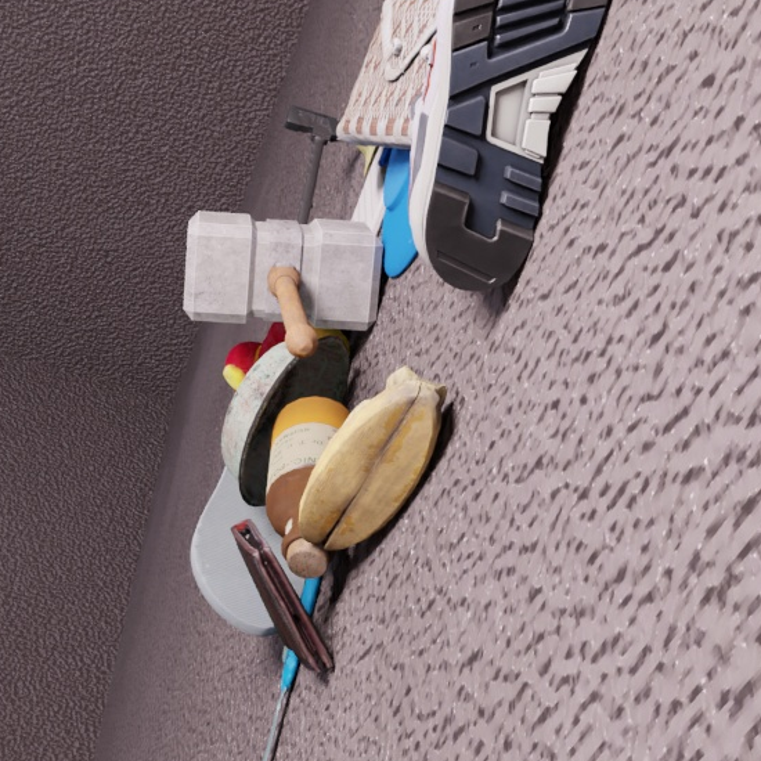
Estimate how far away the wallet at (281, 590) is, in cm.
91.6
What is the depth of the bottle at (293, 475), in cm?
94.9
